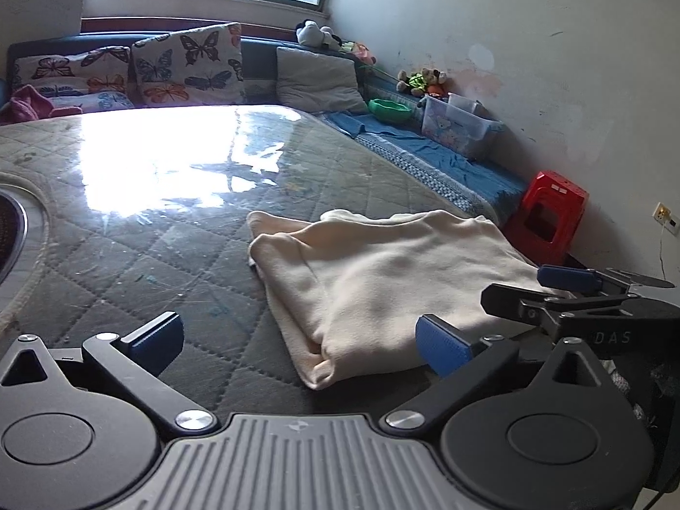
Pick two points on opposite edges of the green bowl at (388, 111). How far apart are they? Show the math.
Real span: about 26.9 cm
Edge pixels: (367, 106), (410, 117)
Apparent span = sqrt((410 - 367)^2 + (117 - 106)^2) = 44 px
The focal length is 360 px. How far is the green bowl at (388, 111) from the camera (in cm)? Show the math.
Distance from the camera = focal length * real span / apparent span = 360 * 26.9 / 44 = 220.1 cm
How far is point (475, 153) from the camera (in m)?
1.815
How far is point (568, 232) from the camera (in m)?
1.400
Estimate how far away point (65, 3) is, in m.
1.340
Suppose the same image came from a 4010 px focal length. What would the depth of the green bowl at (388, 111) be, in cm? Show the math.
Distance from the camera = focal length * real span / apparent span = 4010 * 26.9 / 44 = 2451.6 cm
